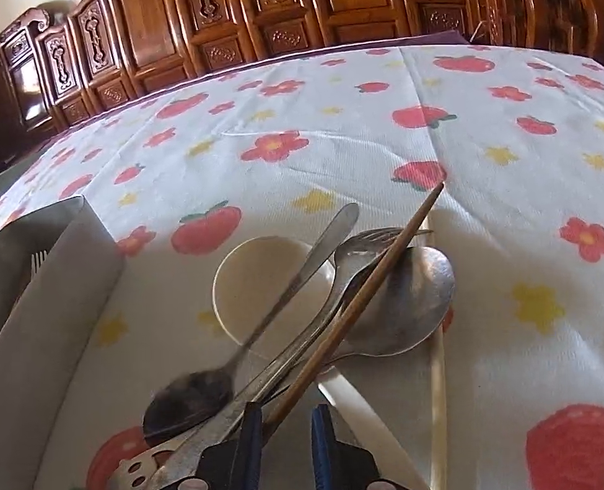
<question>Need depth of point column 357, row 258 from the camera.</question>
<answer>15.9 centimetres</answer>
<question>Is the distance from the camera to point column 588, row 257 greater than the distance to point column 144, row 466? (Y/N)</question>
<answer>Y</answer>
<question>I'm trying to figure out if point column 233, row 195 or point column 423, row 437 is closer to the camera. Which?</question>
<answer>Point column 423, row 437</answer>
<question>How far away from the viewer does point column 582, row 218 sit?</question>
<answer>17.9 centimetres</answer>
<question>Looking at this photo, what's the depth of point column 562, row 378?</question>
<answer>11.7 centimetres</answer>
<question>Give me the direct distance from point column 144, row 466 to point column 582, row 218.</question>
<answer>25.6 centimetres</answer>
